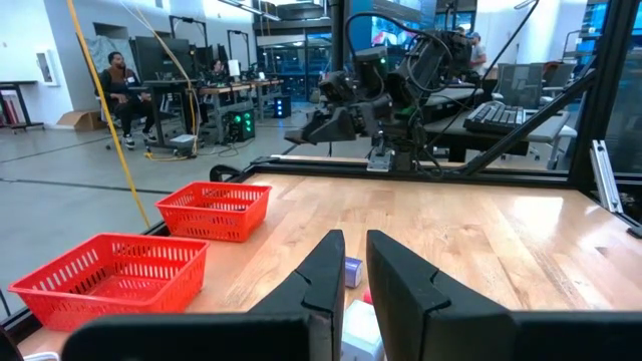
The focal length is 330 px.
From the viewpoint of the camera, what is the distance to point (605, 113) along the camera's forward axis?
2.040 feet

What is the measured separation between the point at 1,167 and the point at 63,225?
7.387 ft

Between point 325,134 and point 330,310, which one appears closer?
point 330,310

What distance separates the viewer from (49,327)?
32.2 cm

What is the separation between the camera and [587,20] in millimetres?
3891

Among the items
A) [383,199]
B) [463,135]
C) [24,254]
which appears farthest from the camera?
[24,254]

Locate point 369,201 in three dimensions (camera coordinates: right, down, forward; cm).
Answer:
(9.0, 3.3, 63.7)

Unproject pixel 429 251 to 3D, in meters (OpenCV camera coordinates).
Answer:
(0.151, 0.096, 0.462)

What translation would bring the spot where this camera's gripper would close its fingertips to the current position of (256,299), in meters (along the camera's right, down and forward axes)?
(-0.087, 0.113, 0.262)

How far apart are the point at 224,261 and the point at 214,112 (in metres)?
4.180

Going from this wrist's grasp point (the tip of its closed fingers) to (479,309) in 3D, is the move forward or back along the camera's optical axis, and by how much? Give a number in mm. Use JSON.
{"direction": "back", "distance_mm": 52}

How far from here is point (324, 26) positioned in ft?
15.830

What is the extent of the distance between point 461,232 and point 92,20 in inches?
214.14

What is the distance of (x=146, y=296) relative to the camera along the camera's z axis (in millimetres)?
374

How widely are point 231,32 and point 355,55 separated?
4821 millimetres

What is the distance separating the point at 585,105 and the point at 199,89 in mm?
3926

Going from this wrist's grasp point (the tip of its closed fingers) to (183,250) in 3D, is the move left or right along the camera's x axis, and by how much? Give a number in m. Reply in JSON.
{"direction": "left", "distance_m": 0.176}

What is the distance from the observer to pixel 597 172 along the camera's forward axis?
0.619 meters

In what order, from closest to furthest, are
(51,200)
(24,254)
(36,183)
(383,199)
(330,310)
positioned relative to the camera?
(330,310) → (383,199) → (24,254) → (51,200) → (36,183)

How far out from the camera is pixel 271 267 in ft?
1.414

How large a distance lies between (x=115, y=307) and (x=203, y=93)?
156.36 inches

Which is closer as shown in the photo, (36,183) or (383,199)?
(383,199)

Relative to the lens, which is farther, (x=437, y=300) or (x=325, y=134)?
(x=325, y=134)

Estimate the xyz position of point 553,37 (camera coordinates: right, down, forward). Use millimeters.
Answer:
(2853, -1822, 3995)

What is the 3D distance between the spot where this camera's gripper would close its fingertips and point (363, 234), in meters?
0.412

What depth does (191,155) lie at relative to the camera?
13.105 ft

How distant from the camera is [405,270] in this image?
0.247 ft
